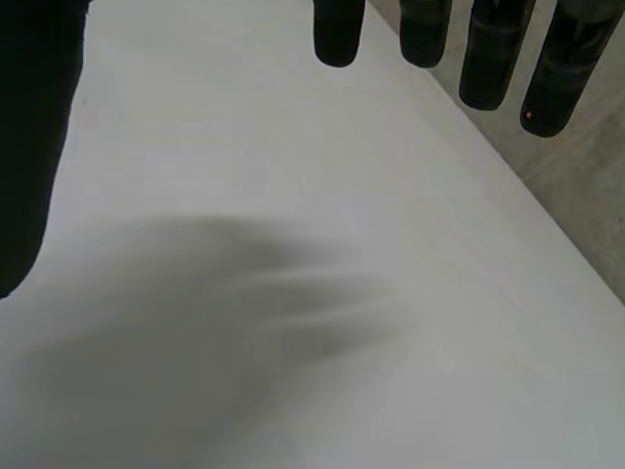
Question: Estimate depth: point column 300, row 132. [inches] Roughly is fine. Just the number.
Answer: 14

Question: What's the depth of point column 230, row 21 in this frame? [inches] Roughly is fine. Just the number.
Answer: 16

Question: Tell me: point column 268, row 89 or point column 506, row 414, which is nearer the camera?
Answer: point column 506, row 414

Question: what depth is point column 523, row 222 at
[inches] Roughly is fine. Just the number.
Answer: 22

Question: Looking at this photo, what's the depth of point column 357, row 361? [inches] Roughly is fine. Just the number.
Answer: 9

